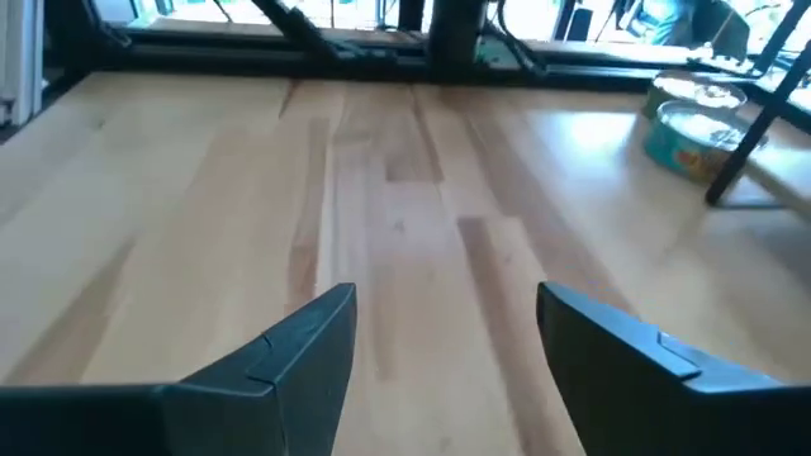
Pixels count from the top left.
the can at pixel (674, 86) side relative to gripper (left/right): Right.
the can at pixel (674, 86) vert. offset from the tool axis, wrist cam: 4.6 cm up.
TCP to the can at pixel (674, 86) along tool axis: 34.7 cm.
